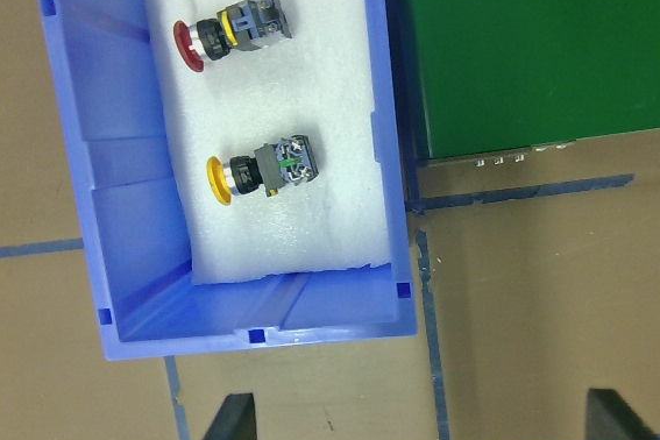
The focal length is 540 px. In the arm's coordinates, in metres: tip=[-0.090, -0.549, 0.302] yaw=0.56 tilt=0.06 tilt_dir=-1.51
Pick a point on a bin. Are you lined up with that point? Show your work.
Bin: pixel (105, 197)
Spot straight below the gripper: (402, 253)
Error right in the picture ≈ -0.192 m
Error up in the picture ≈ 0.038 m
Picture right, in the arm's axes = (cos(yaw), sin(yaw)) = (cos(0.56), sin(0.56)) = (0.847, 0.531)
Picture up, in the arm's axes = (-sin(yaw), cos(yaw)) = (-0.531, 0.847)
Move = error right · picture right + error up · picture up = -0.192 · (0.847, 0.531) + 0.038 · (-0.531, 0.847) = (-0.183, -0.070) m
New position = tip + move = (-0.090, -0.549) + (-0.183, -0.070) = (-0.273, -0.619) m
Length of the move = √((-0.183)² + (-0.070)²) = 0.196 m
Lined up (within 0.02 m)? 0.196 ≥ 0.02, so no
